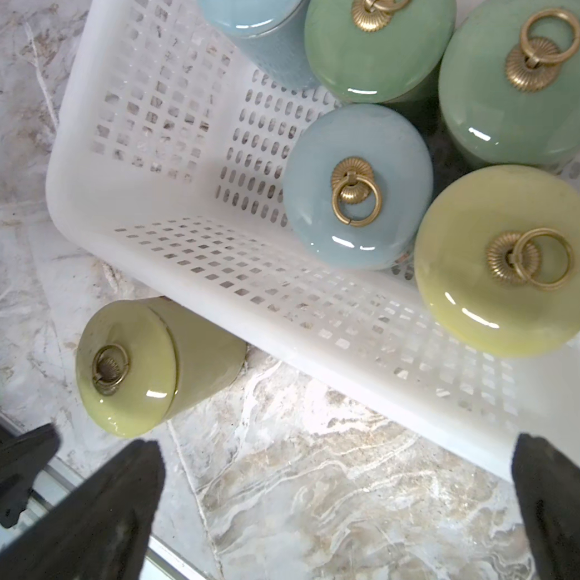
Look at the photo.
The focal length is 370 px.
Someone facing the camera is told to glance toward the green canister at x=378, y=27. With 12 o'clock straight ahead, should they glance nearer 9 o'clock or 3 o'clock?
9 o'clock
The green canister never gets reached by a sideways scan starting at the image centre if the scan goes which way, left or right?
left
